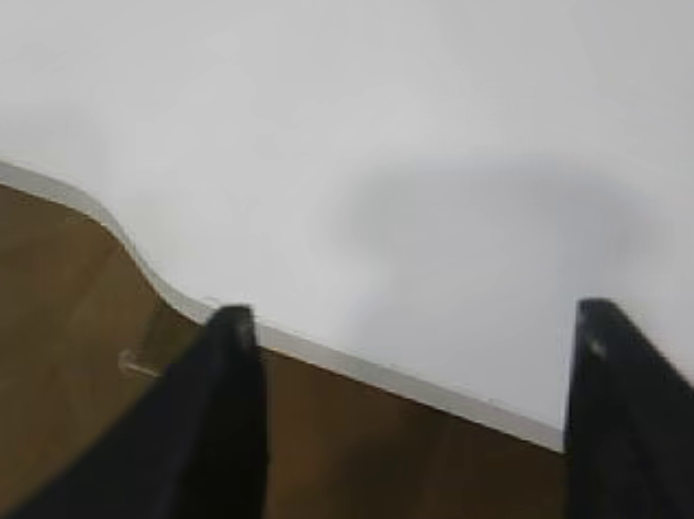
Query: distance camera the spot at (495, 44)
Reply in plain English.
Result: It's 0.409 metres away.
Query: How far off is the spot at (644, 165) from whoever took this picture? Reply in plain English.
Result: The depth is 0.381 metres.
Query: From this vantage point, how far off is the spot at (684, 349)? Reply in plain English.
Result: Roughly 0.343 metres.
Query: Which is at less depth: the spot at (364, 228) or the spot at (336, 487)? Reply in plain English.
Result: The spot at (364, 228) sits closer.
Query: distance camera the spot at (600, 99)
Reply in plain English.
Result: Looks like 0.396 metres.
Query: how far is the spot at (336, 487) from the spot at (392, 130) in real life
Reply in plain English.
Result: roughly 0.796 metres
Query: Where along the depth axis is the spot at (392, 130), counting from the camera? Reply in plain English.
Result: The spot at (392, 130) sits about 0.386 metres away.
